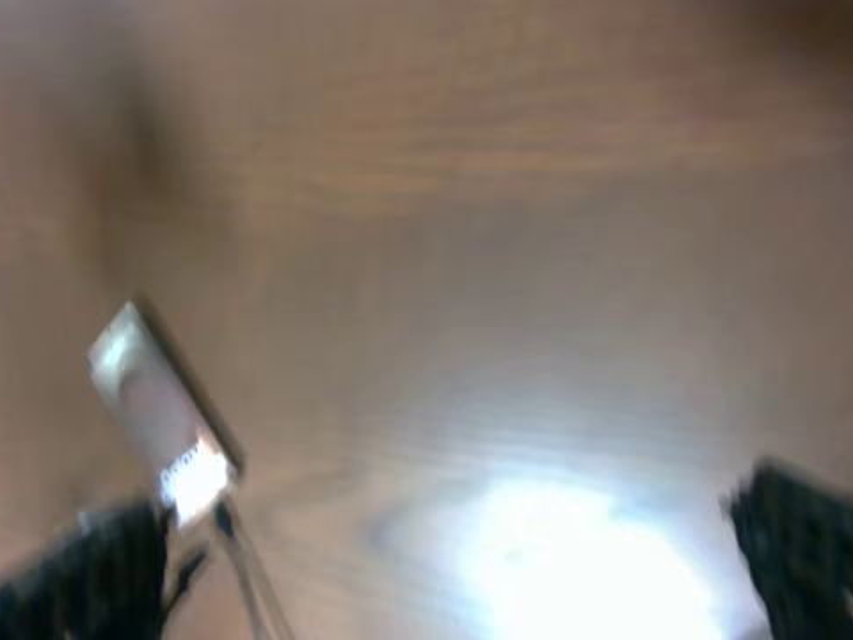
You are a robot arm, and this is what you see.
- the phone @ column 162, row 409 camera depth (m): 0.452
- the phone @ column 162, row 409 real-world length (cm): 17.6
